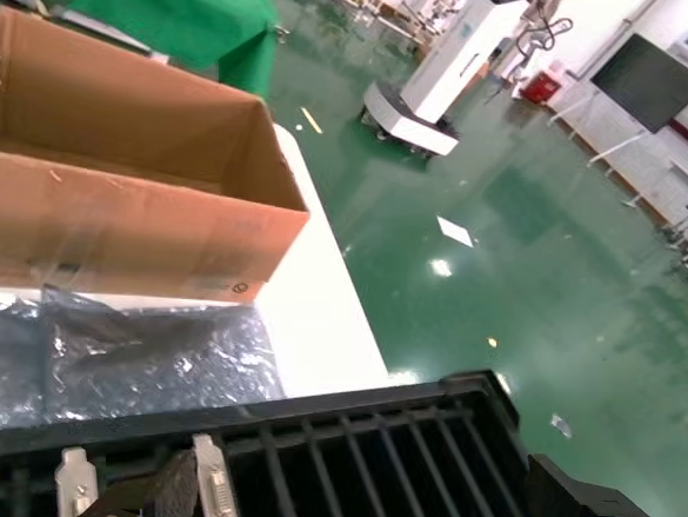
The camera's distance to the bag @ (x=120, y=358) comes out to 45 centimetres.
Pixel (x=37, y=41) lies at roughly 50 centimetres from the camera.
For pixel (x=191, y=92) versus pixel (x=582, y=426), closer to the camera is pixel (x=191, y=92).
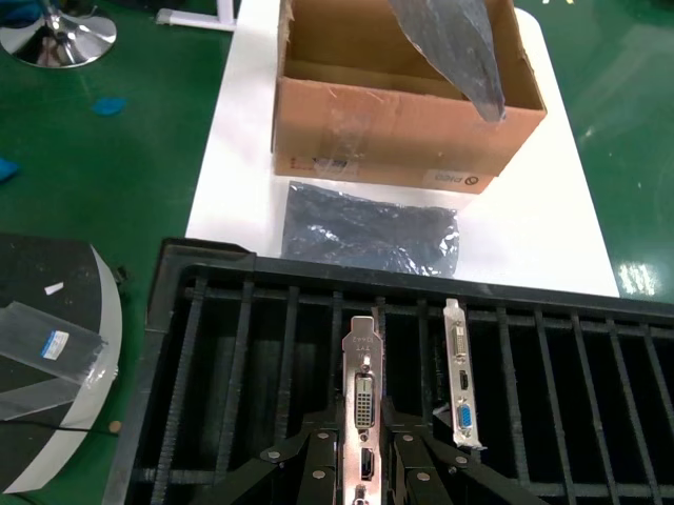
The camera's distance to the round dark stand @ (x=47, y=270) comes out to 85 centimetres.
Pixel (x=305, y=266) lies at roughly 37 centimetres from the camera.
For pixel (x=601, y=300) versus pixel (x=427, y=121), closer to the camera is pixel (x=601, y=300).
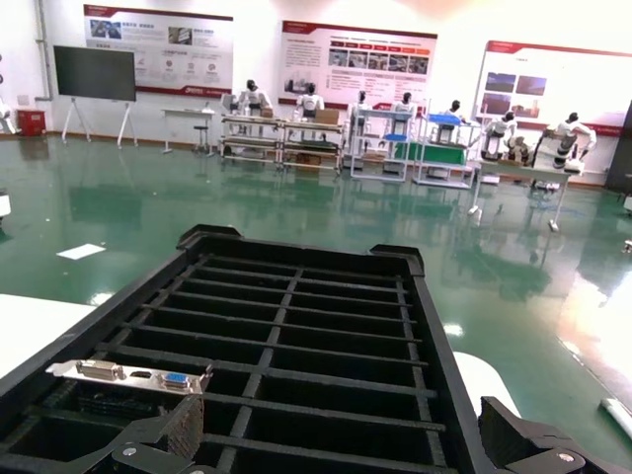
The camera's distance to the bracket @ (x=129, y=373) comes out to 29 centimetres.
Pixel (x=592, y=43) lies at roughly 568 centimetres from the camera.
